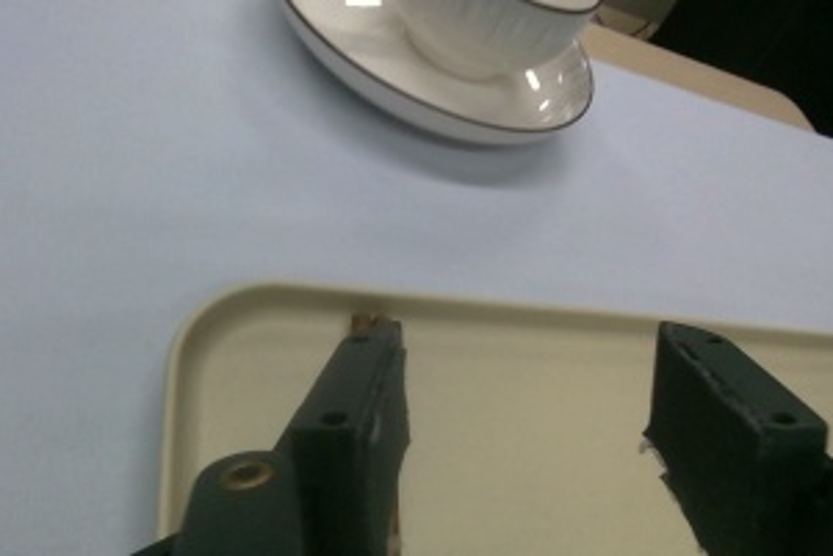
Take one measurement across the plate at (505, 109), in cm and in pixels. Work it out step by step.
Physical size ≈ 14.4 cm
Opposite edges: (307, 47), (589, 106)
Size in the image = √((589 − 307)² + (106 − 47)²) = 288 px
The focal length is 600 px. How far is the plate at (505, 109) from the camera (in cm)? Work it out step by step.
Distance = focal length × physical size / size in the image = 600 × 14.4 / 288 = 30.0 cm
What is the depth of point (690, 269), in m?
0.33
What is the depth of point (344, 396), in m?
0.08
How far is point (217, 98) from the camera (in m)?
0.25
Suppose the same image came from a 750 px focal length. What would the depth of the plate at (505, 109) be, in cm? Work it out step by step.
Distance = focal length × physical size / size in the image = 750 × 14.4 / 288 = 37.5 cm
